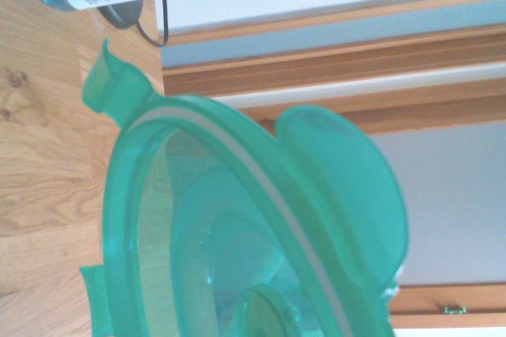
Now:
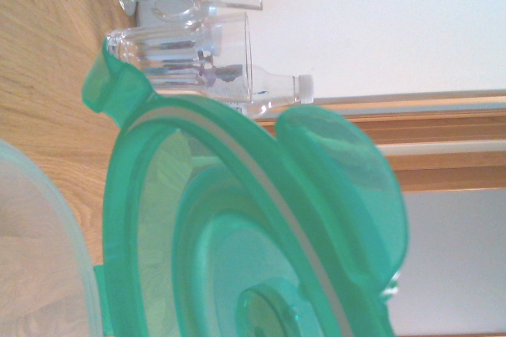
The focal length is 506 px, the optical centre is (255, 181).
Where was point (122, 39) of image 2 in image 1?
out of view
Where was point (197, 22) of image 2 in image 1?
out of view
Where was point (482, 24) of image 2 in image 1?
out of view
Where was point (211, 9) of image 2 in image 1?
out of view
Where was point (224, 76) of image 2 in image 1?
out of view
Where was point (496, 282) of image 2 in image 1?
out of view
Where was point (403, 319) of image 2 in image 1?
[466, 264]
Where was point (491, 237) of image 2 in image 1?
out of view
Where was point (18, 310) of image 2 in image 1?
out of view
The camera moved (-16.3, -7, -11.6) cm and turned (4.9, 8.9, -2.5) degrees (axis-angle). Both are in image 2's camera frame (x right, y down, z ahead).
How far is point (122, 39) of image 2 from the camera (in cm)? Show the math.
Same point in image 1: out of view, so can't triangulate
Depth ≈ 51.9 cm
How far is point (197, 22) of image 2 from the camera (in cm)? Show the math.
Same point in image 1: out of view, so can't triangulate
Depth ≈ 52.6 cm
